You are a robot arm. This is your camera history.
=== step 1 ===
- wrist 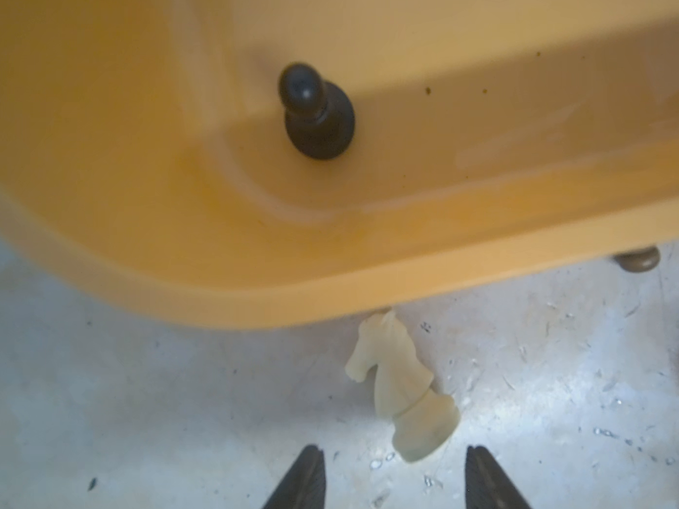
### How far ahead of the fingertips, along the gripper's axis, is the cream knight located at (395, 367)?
Still 2.0 cm.

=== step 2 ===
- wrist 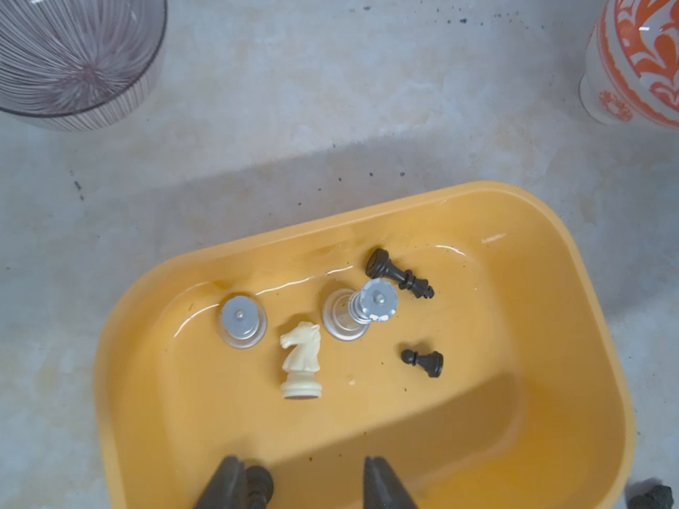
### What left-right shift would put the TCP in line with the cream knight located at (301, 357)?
Should be 0.6 cm right.

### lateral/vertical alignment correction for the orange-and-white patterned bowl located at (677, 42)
I'd say 28.1 cm right and 10.7 cm up.

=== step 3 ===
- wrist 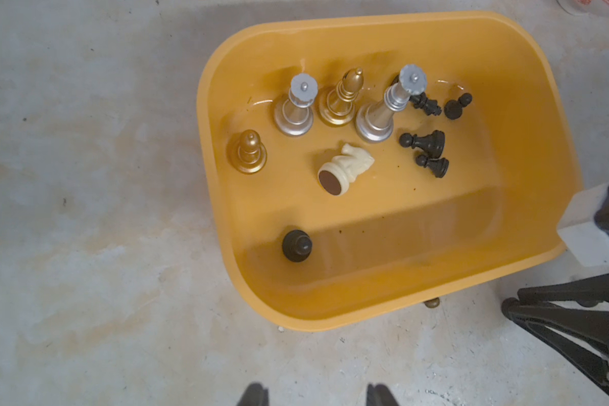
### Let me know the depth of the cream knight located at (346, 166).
Maybe 24.5 cm.

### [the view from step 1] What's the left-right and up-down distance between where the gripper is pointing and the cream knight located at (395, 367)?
Jog 0.4 cm right and 1.2 cm up.

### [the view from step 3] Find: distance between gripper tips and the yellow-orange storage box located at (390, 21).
I'd put it at 20.4 cm.

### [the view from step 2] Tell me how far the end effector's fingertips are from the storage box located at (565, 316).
It's 18.1 cm.

